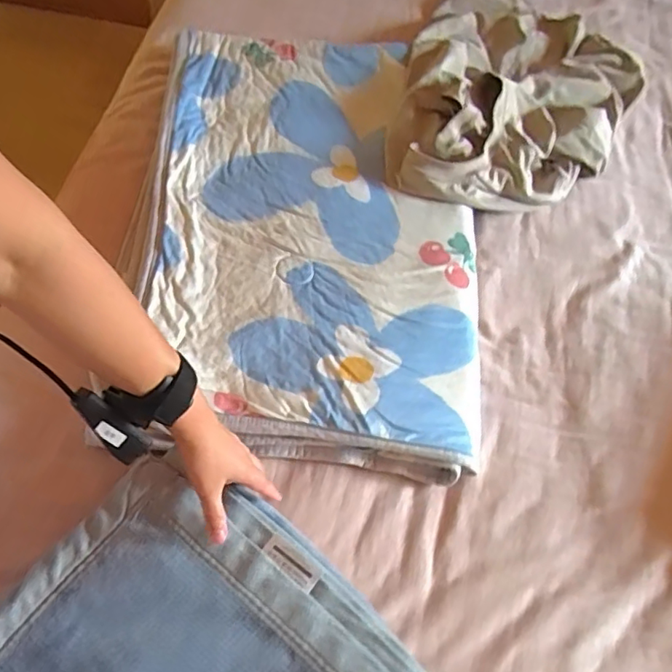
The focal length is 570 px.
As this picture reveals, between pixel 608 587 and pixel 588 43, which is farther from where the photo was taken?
pixel 588 43

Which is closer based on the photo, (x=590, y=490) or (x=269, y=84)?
(x=590, y=490)

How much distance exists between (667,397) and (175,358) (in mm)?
624

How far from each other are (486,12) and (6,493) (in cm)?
106.0

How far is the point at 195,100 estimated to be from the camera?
0.865m

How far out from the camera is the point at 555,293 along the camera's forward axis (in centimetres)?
82.5

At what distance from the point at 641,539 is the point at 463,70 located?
0.716 meters

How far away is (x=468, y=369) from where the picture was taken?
0.698 m

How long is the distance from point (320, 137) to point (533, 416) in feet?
1.580

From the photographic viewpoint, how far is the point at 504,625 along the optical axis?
0.589 meters

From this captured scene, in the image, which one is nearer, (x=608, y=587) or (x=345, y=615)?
(x=345, y=615)

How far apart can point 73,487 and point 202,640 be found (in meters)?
0.227

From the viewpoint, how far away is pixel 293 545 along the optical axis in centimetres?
54.2

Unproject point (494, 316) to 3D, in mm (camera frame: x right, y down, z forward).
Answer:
(205, -23, 793)

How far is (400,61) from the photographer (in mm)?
950

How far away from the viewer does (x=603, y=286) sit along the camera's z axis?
844 mm

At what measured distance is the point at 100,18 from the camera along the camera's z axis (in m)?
1.815

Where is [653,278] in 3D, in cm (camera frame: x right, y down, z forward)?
(43.3, -7.5, 86.4)

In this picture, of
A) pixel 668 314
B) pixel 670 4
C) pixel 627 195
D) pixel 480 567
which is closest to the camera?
pixel 480 567

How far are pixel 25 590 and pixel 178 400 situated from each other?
23.6cm

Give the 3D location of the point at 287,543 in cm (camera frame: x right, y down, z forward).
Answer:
(-4.8, 20.2, 54.0)

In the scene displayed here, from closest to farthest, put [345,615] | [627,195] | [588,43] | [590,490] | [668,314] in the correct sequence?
[345,615] → [590,490] → [668,314] → [627,195] → [588,43]

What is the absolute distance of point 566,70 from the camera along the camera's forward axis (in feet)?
3.308
